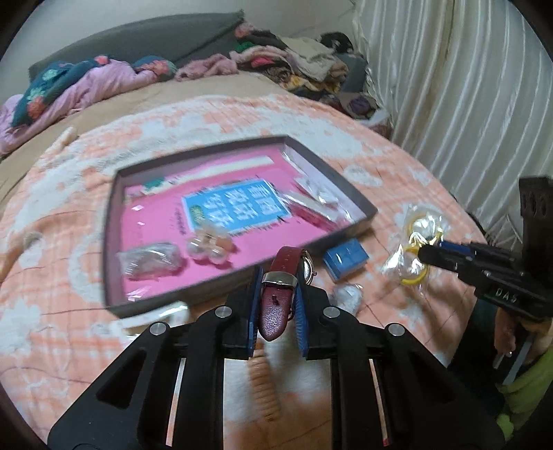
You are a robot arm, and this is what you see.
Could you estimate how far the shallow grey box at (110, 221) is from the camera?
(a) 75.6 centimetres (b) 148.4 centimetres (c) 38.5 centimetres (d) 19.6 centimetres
(d)
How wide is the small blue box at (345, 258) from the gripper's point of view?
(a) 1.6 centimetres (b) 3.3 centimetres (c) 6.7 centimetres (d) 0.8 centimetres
(b)
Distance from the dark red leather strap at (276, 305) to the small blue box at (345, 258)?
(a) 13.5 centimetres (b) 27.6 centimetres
(a)
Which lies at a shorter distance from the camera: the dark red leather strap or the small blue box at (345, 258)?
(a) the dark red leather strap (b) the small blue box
(a)
